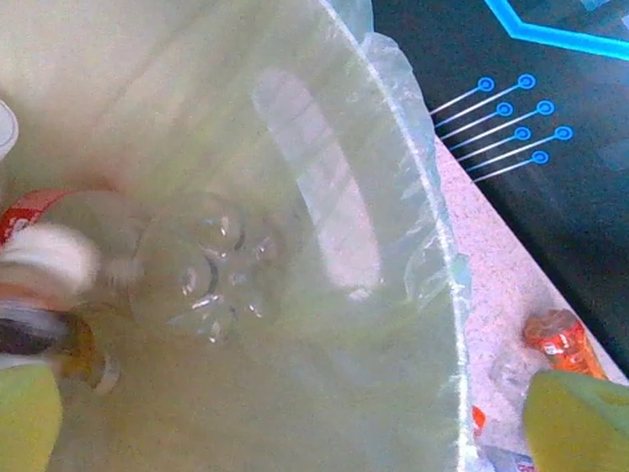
* **the bin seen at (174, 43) left-right relation to gripper:** Left
* **wrist cam up-down from the gripper's centerline to the bin:** Up by 3.7 cm
* **fingertip plane to the bin:** 13.4 cm
